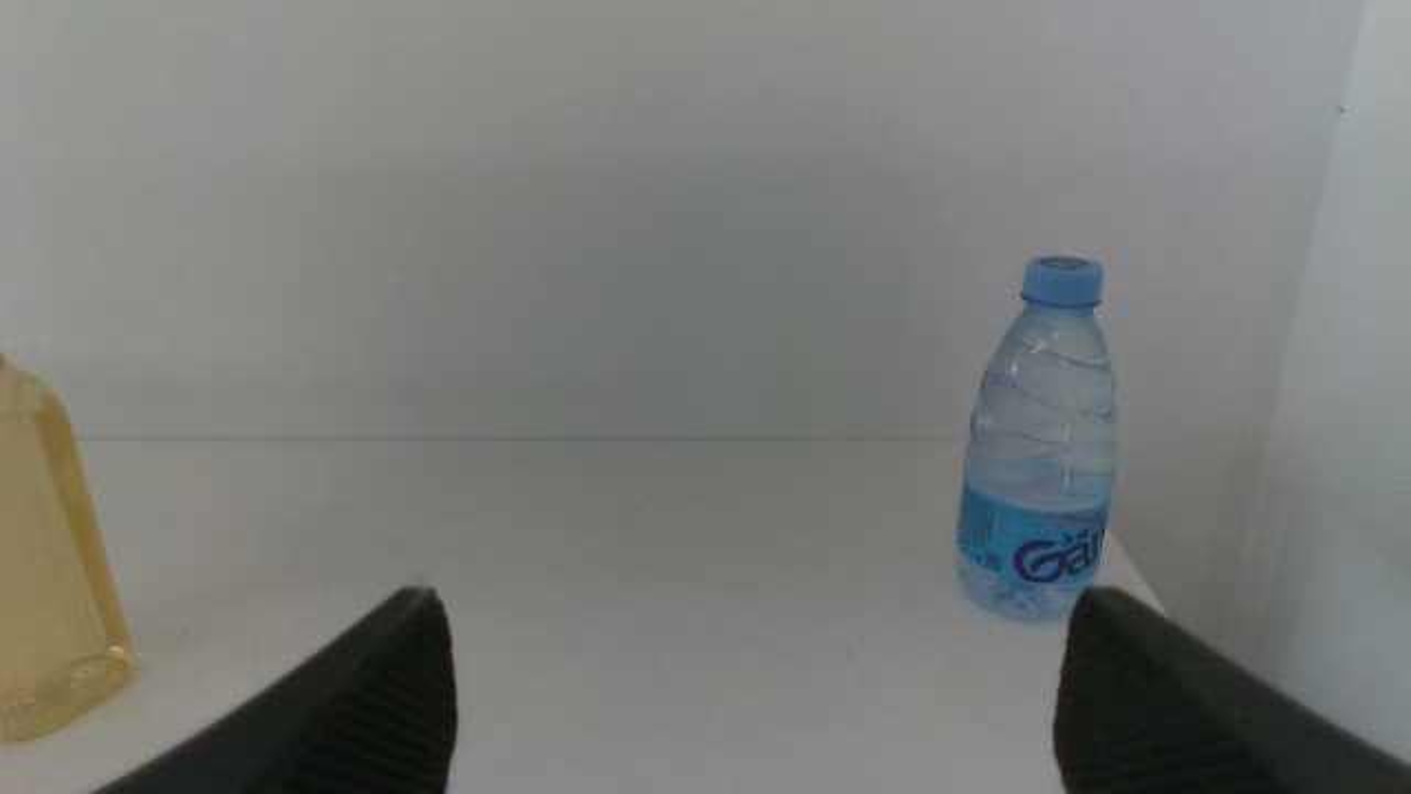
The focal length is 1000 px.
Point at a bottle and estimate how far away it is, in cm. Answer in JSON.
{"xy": [1041, 451], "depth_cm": 43.8}
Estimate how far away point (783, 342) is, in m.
0.64
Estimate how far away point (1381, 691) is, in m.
0.53
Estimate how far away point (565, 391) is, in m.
0.65
